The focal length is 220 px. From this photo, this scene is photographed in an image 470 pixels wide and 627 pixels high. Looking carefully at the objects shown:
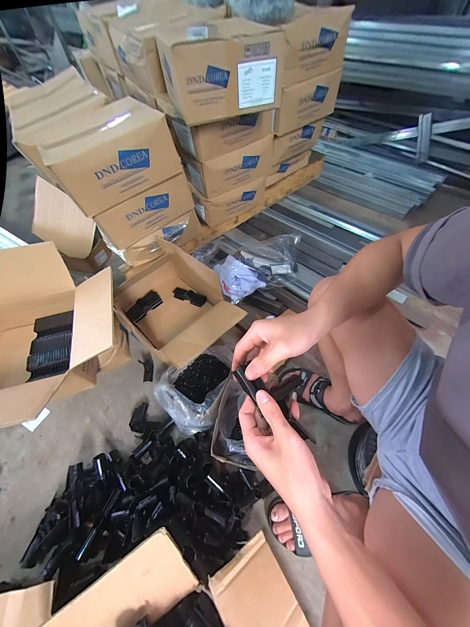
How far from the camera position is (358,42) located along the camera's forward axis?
1.473 meters

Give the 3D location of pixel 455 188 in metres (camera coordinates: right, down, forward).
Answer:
(1.314, -0.746, 1.319)

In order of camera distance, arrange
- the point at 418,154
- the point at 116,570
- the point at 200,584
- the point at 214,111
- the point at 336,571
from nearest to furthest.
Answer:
the point at 336,571 < the point at 116,570 < the point at 200,584 < the point at 214,111 < the point at 418,154

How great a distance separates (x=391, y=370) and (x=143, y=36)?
1091 mm

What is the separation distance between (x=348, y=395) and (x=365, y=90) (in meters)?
2.038

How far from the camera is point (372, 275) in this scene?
1.146 ft

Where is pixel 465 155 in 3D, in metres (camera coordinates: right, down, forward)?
(1.443, -0.988, 1.383)

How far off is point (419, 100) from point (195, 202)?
1.729 m

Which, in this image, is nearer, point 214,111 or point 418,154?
point 214,111

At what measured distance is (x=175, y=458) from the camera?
1.970 feet

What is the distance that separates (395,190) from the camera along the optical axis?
4.291 ft

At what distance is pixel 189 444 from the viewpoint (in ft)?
2.068

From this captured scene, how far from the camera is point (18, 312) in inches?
26.28

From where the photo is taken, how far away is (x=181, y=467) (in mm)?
582

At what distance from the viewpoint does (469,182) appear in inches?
51.87

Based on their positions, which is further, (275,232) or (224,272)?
(275,232)

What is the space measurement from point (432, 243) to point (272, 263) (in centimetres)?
60.0

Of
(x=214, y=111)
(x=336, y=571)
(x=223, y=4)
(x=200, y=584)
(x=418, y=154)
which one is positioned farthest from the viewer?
(x=418, y=154)

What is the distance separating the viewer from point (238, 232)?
3.403 feet

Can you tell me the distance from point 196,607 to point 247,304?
775 millimetres

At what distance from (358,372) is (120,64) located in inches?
49.32

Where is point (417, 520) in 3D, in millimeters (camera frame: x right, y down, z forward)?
(288, 325, 348)

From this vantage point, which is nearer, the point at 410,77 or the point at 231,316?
the point at 231,316
